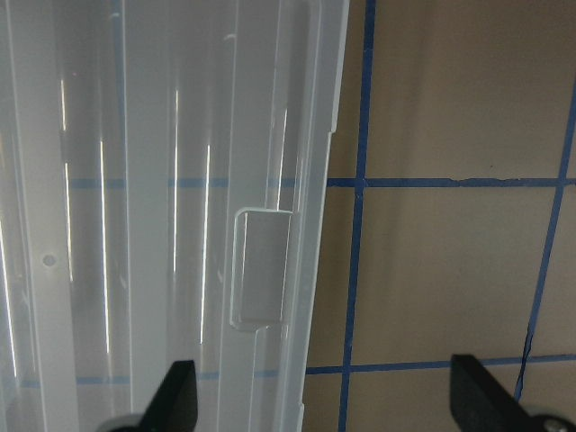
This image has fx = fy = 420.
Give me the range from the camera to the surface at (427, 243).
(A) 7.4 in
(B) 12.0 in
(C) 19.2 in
C
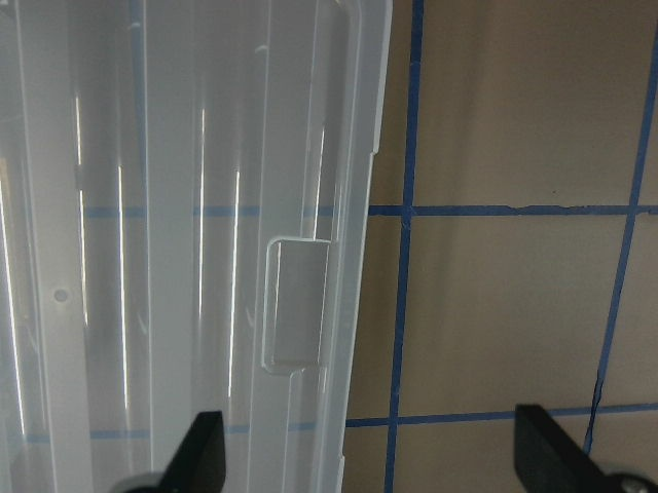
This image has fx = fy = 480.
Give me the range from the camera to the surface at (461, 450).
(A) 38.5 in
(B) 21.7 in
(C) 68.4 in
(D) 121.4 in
B
